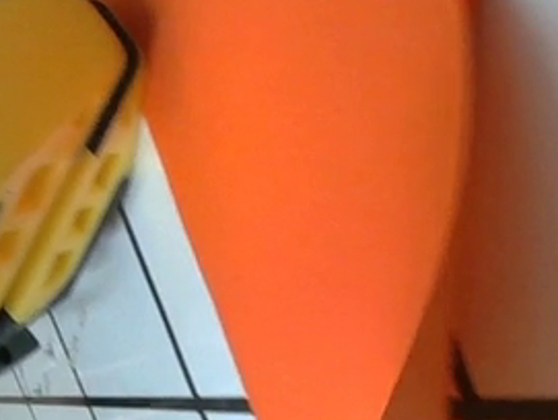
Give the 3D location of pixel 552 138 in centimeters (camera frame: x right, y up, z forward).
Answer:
(3.0, 0.8, 8.8)

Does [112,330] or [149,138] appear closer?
[149,138]

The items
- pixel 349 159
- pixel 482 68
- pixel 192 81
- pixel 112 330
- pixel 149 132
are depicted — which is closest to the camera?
pixel 482 68

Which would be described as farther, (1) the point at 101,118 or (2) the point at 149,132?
(2) the point at 149,132

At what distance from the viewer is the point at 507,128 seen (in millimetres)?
92

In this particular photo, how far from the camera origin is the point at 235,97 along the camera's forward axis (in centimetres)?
13.5

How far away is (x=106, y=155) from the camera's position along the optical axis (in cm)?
16.4

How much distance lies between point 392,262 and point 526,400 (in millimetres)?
26

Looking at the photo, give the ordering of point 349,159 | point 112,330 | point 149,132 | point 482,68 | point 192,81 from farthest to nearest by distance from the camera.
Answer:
point 112,330 → point 149,132 → point 192,81 → point 349,159 → point 482,68

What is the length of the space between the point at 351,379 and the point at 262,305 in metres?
0.025

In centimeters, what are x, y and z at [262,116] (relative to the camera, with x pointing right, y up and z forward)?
(-0.2, 1.4, 13.0)

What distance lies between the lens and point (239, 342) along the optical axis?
0.162 metres

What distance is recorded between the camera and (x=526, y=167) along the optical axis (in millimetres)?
92

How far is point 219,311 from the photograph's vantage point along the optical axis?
16.6 centimetres

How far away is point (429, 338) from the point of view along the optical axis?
0.109m

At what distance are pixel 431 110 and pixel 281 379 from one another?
0.071 m

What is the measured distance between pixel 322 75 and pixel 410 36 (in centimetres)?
1.9

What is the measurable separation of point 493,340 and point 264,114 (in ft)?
0.166

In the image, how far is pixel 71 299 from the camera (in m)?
0.258

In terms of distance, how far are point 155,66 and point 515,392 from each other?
0.296 ft

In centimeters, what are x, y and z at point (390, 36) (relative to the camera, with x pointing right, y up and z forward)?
(1.4, 2.1, 10.1)

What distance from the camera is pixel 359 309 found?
12.3 cm

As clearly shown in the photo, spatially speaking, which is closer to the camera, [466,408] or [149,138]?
[466,408]
